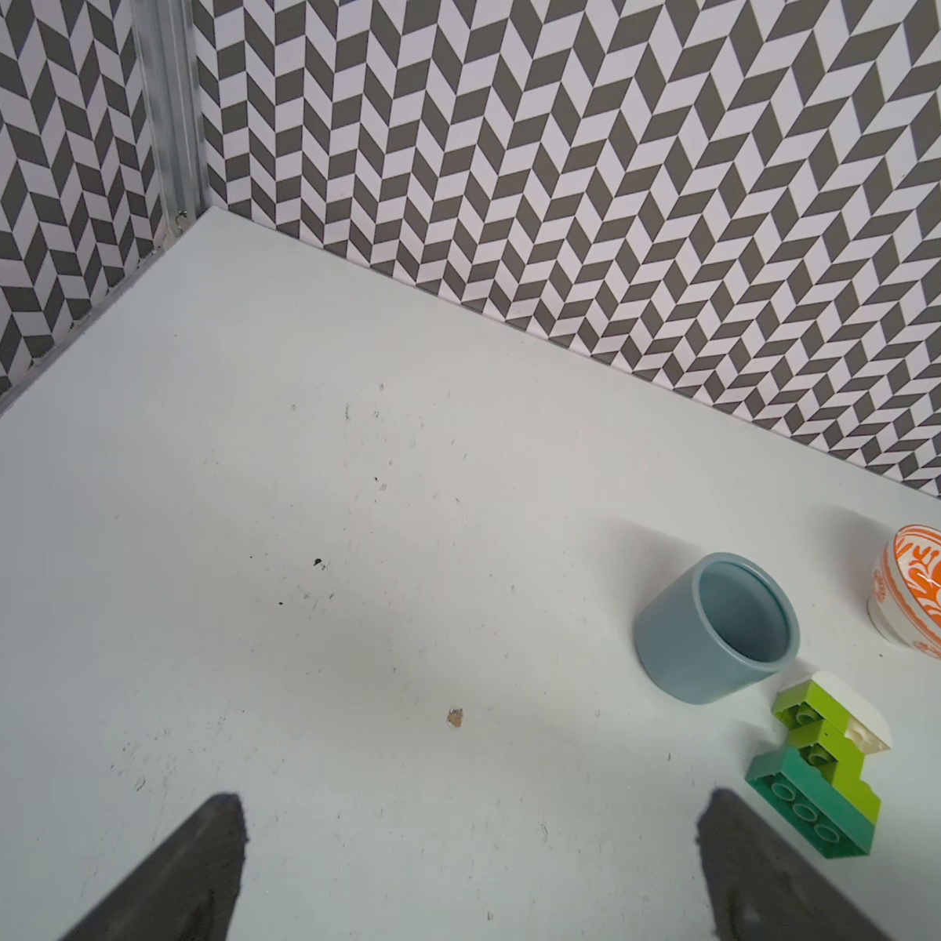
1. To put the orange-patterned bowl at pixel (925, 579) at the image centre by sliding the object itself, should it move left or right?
left
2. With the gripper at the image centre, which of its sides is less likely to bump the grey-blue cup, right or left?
left
